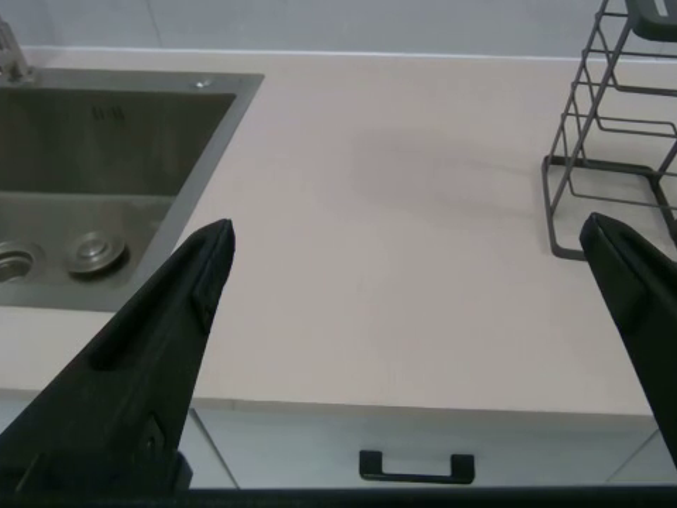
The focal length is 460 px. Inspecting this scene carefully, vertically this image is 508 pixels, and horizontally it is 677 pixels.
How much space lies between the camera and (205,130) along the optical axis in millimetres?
675

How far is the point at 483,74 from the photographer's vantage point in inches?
26.83

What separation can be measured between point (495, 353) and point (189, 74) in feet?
1.94

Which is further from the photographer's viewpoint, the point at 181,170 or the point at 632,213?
the point at 181,170

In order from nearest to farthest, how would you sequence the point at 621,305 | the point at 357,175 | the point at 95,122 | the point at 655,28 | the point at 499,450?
1. the point at 621,305
2. the point at 655,28
3. the point at 499,450
4. the point at 357,175
5. the point at 95,122

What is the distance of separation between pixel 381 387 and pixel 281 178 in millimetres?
271

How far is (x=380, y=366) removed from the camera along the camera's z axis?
341 mm

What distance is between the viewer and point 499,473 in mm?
420

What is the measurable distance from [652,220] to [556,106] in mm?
241

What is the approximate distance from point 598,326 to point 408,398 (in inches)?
6.63

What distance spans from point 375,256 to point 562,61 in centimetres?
53.5

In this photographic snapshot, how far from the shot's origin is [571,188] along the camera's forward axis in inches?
18.41

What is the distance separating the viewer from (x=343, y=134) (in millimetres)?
571

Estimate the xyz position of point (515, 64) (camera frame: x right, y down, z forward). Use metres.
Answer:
(0.278, -0.297, 0.706)

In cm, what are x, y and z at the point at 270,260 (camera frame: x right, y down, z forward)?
(-6.0, 0.6, 42.4)

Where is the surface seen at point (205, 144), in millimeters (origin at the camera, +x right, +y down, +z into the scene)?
(-190, -157, 687)

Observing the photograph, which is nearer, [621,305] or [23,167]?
[621,305]

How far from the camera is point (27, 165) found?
29.57 inches

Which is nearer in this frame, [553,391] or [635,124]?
[553,391]

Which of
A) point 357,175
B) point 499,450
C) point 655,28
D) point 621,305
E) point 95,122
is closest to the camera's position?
point 621,305

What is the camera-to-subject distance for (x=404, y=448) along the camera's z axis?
15.52 inches

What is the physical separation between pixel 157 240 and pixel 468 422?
0.32m

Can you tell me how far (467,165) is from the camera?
0.52 metres
